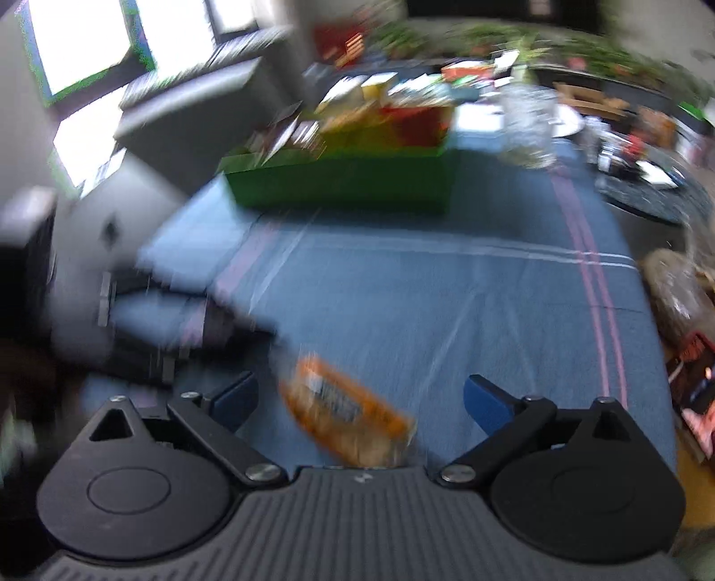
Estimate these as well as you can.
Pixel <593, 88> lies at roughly 161.7 cm from the camera.
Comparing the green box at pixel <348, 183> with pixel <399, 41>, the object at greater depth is pixel <399, 41>.
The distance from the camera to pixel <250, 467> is 5.6 cm.
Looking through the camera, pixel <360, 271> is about 27.9 cm away.
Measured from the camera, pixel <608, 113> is 147.2 cm away.
